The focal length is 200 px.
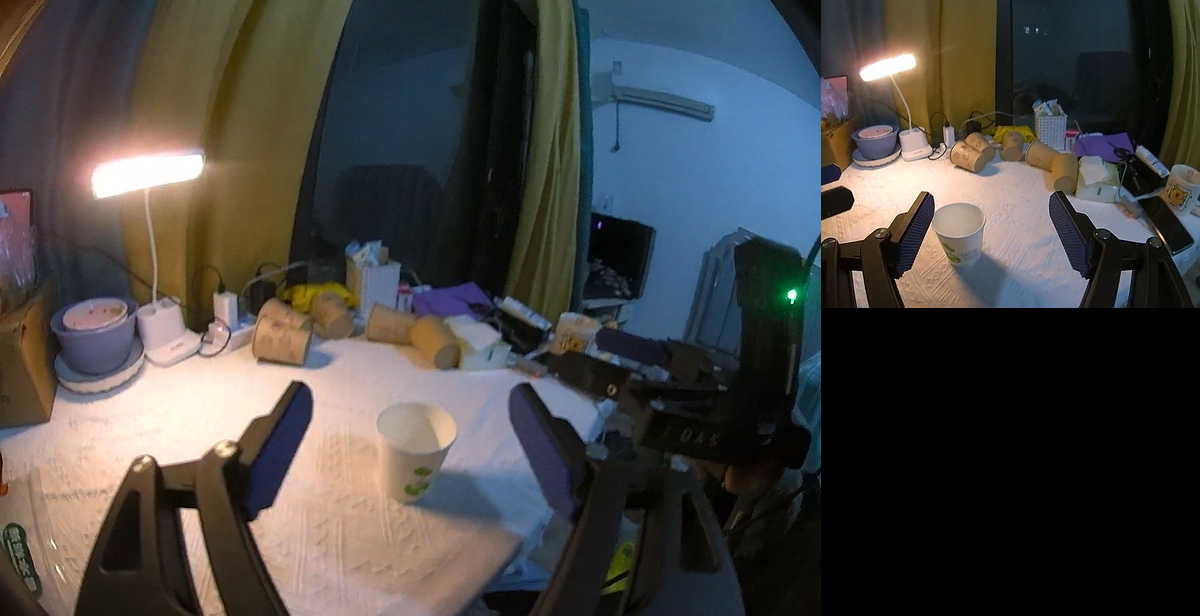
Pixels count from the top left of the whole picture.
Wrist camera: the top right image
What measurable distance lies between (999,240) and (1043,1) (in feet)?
2.656

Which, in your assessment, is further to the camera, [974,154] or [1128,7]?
[1128,7]

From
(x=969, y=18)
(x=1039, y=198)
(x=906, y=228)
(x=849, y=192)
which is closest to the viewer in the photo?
(x=906, y=228)

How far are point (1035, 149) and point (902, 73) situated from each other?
456 mm

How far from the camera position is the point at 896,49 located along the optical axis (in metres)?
0.454

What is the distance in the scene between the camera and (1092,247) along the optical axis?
69 millimetres

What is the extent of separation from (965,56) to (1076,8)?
1.844 ft

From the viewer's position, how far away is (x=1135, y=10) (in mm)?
731

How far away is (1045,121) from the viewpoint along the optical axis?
24.17 inches

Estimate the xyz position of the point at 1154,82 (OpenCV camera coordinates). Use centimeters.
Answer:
(78.3, -35.7, 79.2)

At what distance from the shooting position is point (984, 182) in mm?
476

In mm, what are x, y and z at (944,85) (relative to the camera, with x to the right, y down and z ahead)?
(-208, -218, 576)

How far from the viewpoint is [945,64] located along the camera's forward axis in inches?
21.43

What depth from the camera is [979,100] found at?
635 mm

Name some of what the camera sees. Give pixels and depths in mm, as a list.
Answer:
- white textured tablecloth (1026, 213): 373 mm

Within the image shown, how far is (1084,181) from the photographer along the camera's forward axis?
15.13 inches

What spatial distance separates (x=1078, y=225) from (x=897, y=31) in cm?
63.4

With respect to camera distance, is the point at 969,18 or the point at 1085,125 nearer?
the point at 969,18
